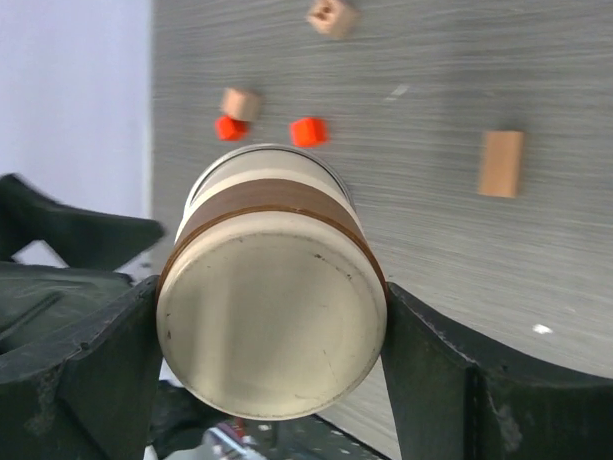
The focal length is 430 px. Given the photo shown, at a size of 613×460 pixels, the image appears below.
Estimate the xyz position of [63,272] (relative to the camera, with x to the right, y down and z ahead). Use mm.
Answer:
(-121, 21, 208)

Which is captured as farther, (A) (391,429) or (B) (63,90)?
(B) (63,90)

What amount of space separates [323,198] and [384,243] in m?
0.321

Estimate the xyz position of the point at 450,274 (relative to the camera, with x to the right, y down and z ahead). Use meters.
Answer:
(0.131, 0.041, 0.401)

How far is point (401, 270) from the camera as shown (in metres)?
0.432

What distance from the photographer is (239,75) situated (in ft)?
1.782

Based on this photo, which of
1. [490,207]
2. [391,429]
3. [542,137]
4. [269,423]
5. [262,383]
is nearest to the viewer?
[262,383]

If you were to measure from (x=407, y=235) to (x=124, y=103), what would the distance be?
0.534 metres

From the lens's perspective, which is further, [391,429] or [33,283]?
[391,429]

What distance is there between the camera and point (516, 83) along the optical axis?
35.0 centimetres

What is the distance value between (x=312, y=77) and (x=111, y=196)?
44.0 centimetres

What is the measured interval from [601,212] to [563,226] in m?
0.026

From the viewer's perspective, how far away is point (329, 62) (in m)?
0.458

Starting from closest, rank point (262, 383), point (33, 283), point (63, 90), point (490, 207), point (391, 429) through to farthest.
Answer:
point (262, 383) < point (33, 283) < point (490, 207) < point (391, 429) < point (63, 90)

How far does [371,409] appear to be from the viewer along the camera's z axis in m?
0.472

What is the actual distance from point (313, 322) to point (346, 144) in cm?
36.2

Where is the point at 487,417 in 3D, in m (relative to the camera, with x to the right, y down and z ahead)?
(0.029, 0.030, 0.071)

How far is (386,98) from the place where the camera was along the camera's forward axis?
16.59 inches

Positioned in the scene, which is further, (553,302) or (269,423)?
(269,423)

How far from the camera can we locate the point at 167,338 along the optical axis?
114 millimetres

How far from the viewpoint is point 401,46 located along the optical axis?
0.406 metres

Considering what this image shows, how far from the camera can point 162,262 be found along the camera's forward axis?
706mm

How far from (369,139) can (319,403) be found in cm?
34.9
